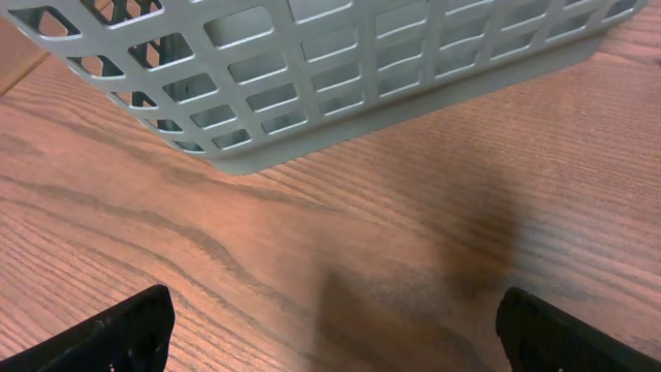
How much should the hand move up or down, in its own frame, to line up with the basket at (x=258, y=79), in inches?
Go 1.9 inches up.
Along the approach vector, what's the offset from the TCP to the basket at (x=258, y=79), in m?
It's 0.098 meters.
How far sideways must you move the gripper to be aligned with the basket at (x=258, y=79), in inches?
My estimate is 1.4 inches to the left.
